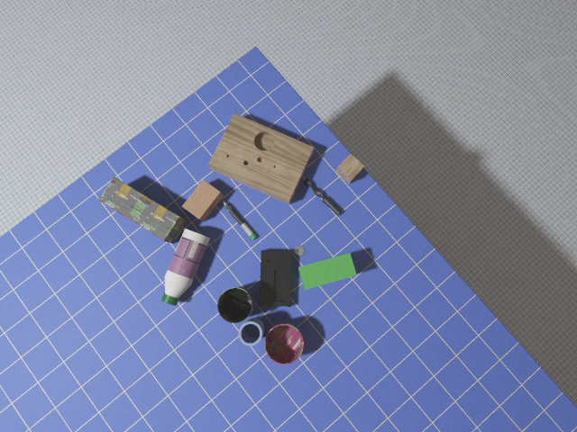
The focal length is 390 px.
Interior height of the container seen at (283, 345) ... 2 in
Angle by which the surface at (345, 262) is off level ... 0°
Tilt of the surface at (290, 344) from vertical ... 90°
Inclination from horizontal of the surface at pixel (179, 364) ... 0°
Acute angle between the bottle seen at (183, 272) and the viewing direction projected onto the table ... 21°
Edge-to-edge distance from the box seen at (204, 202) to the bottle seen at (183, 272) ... 1 in
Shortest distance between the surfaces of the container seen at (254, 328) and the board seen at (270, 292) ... 1 in
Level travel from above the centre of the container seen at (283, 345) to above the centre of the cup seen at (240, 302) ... 4 in
